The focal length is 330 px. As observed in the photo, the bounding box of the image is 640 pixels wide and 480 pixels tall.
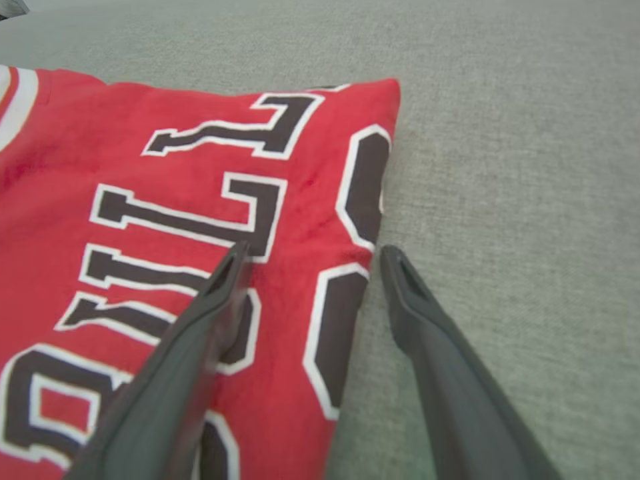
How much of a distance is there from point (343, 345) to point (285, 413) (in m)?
0.021

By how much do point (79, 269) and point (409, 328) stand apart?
101mm

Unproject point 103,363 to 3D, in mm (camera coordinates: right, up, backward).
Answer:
(-51, -29, -76)

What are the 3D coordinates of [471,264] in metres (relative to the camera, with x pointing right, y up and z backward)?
(0.048, -0.008, -0.103)

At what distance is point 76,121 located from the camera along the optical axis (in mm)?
124

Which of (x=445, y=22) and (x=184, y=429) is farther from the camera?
(x=445, y=22)

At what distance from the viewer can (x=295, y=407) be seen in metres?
0.075

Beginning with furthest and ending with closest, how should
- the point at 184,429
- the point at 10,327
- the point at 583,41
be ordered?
the point at 583,41, the point at 10,327, the point at 184,429

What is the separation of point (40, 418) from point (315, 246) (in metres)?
0.077

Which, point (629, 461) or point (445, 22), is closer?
point (629, 461)

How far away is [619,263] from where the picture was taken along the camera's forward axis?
9.7 cm

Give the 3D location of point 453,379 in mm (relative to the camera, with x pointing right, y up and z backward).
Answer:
(27, -28, -65)

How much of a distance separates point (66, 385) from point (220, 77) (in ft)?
0.547

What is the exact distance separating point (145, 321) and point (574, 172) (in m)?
0.150

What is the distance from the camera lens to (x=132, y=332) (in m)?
0.081

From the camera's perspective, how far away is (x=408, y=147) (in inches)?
5.23

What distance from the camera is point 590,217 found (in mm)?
106

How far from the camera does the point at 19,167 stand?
112mm

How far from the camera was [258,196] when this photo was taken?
0.339 feet

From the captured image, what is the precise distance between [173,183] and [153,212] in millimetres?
12

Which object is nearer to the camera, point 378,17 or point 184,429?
point 184,429

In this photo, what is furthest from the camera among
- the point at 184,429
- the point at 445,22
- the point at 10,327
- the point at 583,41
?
the point at 445,22

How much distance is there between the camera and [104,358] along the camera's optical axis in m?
0.076
